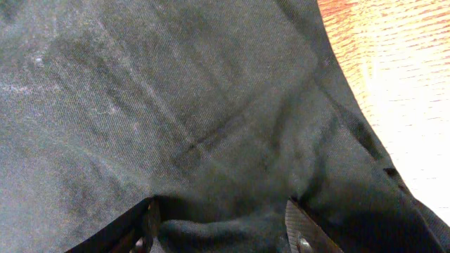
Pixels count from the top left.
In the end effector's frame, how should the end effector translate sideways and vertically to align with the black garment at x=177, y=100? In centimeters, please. 1.8 centimeters left, 4.2 centimeters up
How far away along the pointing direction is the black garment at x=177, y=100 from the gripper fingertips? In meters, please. 0.016 meters
